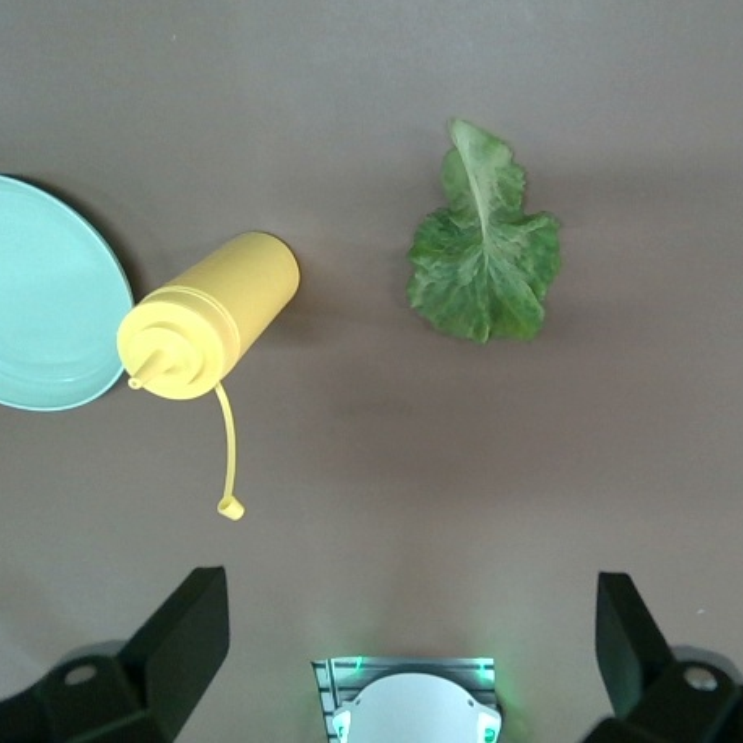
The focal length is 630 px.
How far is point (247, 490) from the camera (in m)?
0.59
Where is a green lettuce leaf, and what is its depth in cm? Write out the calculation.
Position in the image: (485, 260)
Edge pixels: (460, 335), (515, 162)
Apparent span = √((515 − 460)² + (335 − 162)²) = 182 px
Real span ≈ 14.1 cm
Depth = focal length × real span / apparent span = 630 × 14.1 / 182 = 48.8 cm
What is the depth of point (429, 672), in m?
0.69
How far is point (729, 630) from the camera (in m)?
0.64
